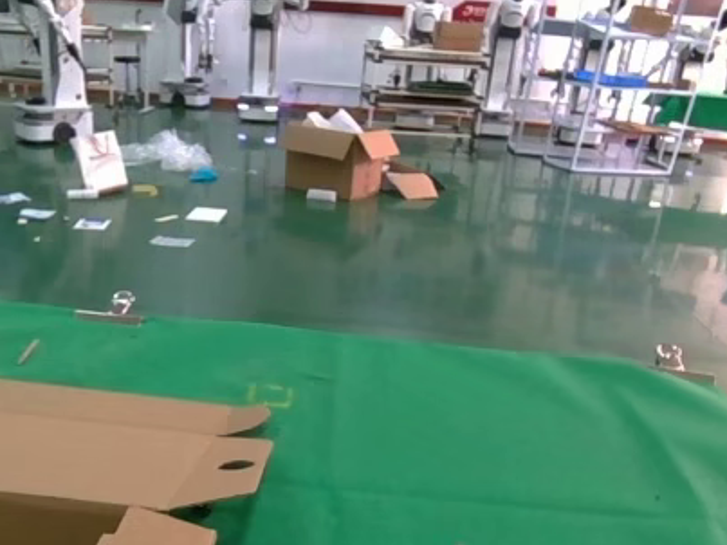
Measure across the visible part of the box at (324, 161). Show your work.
Real size ≈ 55.8 cm
Edge pixels: (288, 158), (383, 166)
Size in the image = √((383 − 288)² + (166 − 158)²) = 95 px
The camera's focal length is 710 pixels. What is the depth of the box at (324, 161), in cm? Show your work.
Distance = focal length × real size / size in the image = 710 × 55.8 / 95 = 417.0 cm
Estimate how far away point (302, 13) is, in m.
5.486
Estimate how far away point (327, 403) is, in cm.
61.8
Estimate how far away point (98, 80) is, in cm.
567.5
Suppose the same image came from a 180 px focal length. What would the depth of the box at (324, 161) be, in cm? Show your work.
Distance = focal length × real size / size in the image = 180 × 55.8 / 95 = 105.7 cm
